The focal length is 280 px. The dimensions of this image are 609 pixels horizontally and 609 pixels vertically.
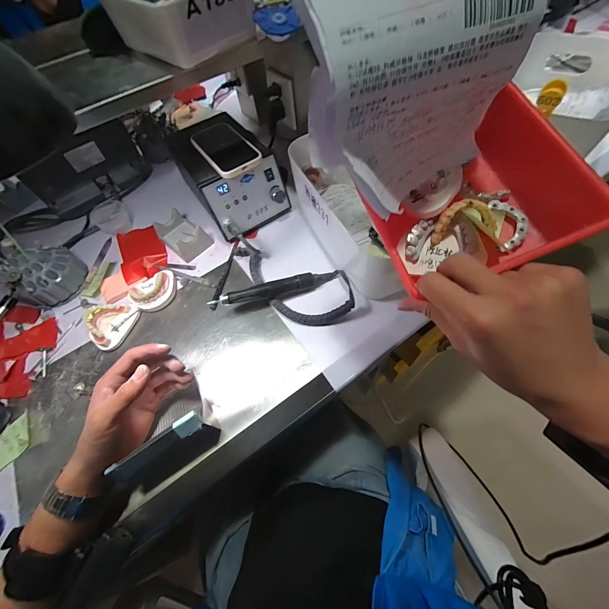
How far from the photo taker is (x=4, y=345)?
0.467 m

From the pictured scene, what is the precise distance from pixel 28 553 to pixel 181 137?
1.923 ft

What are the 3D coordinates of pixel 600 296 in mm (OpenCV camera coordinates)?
(1546, -44, 1470)

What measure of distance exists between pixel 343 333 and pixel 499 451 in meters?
1.078

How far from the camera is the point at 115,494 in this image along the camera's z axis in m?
0.322

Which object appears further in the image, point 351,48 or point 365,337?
point 365,337

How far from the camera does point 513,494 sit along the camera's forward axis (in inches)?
41.32

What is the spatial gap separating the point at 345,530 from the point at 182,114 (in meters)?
0.985

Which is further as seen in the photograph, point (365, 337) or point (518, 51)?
point (365, 337)

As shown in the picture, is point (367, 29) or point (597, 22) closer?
point (367, 29)

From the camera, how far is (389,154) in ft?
0.739

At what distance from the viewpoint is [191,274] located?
50.2 centimetres

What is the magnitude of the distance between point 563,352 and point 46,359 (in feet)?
2.109

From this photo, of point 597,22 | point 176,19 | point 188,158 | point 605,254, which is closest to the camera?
point 176,19

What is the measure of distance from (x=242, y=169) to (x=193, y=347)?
29.3 centimetres

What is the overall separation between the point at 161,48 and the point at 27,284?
0.407 metres

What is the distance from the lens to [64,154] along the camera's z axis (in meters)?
0.521

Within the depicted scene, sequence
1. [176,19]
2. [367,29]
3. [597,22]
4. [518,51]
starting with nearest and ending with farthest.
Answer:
[367,29]
[518,51]
[176,19]
[597,22]

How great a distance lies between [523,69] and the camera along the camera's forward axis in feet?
2.126

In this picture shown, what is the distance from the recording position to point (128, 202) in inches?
23.50

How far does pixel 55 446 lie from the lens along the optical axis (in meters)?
0.400

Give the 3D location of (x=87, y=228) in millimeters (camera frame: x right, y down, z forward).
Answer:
(-438, -155, 569)

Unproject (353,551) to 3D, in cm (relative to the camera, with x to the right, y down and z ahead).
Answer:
(7.3, 37.0, 42.2)
